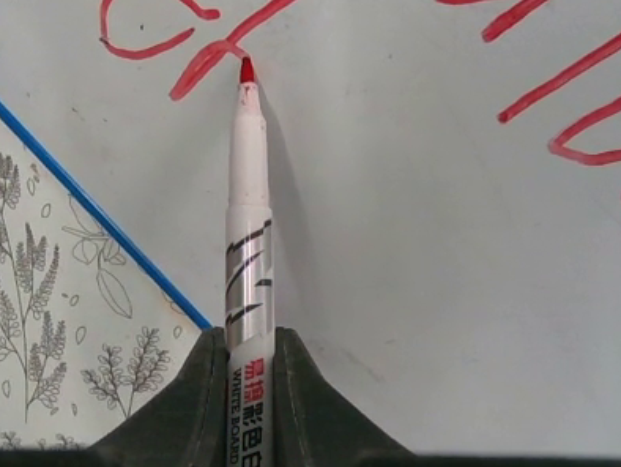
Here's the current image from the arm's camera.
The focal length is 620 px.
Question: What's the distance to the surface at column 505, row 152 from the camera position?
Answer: 123 millimeters.

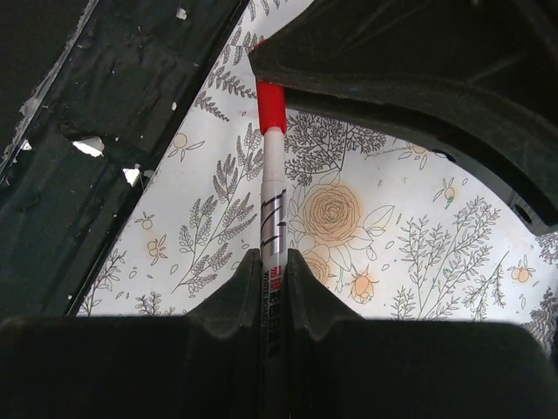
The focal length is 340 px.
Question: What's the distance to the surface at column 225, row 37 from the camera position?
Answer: 199 millimeters.

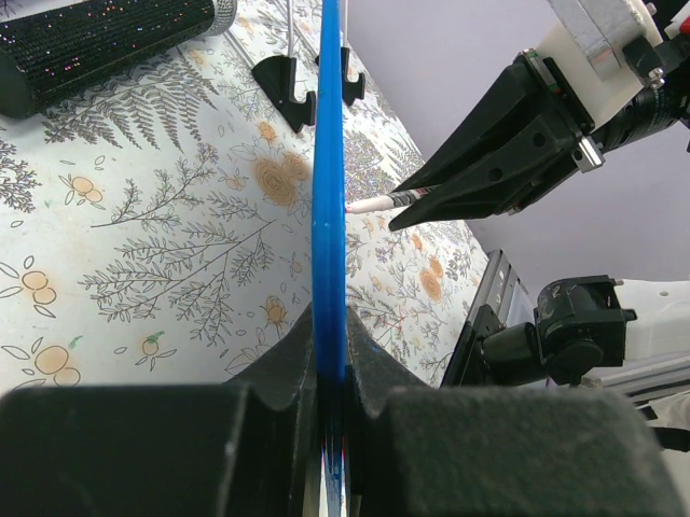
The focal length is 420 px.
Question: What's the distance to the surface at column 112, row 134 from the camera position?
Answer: 250 millimeters.

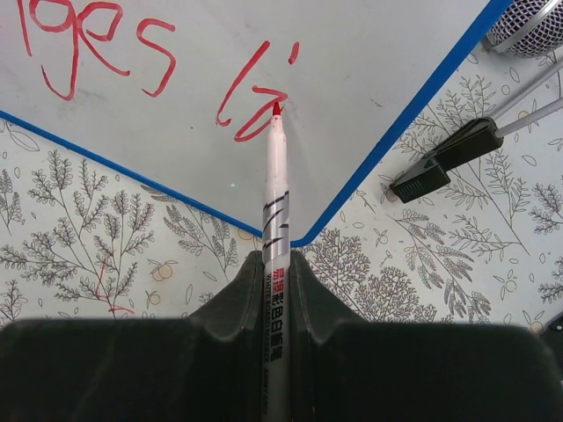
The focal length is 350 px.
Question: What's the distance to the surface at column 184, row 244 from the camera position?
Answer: 228 millimeters.

